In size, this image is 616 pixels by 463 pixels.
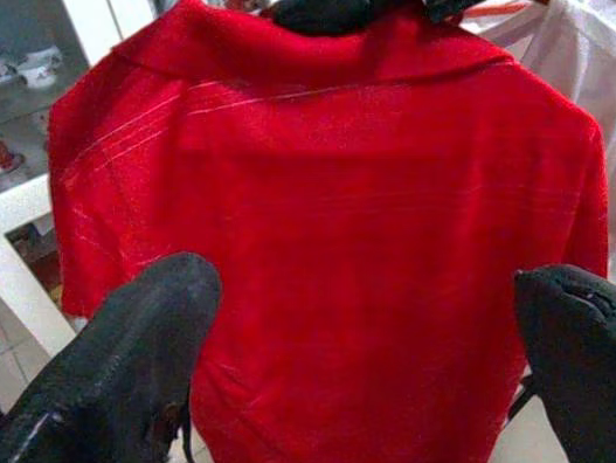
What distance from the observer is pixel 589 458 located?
73 mm

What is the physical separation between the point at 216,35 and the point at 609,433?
25.7 centimetres

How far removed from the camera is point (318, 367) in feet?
1.44

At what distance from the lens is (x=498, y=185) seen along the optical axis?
305 mm

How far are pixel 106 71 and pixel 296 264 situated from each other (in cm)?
18.2

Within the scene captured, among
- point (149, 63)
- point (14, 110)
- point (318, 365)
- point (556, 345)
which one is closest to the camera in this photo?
point (556, 345)

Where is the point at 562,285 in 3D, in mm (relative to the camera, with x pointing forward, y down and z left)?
(84, 10, -46)

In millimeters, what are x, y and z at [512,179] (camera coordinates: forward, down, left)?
(302, -33, -131)

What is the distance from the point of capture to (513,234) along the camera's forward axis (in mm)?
321

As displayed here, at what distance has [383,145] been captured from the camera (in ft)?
0.96

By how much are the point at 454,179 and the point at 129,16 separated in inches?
25.58

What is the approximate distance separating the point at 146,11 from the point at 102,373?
2.682 ft

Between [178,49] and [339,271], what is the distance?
189 mm

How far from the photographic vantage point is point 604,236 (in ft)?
1.01

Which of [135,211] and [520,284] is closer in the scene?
[520,284]

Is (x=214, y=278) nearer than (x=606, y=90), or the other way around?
(x=214, y=278)

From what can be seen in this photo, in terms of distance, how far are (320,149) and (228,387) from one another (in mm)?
286

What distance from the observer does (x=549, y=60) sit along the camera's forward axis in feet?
1.05

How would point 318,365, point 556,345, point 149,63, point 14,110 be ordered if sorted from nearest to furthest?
point 556,345, point 149,63, point 318,365, point 14,110

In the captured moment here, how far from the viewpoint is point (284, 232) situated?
348 mm

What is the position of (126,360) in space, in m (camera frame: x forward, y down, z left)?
(0.066, 0.018, 0.025)

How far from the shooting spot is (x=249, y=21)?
258 mm

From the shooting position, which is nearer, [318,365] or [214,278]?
[214,278]
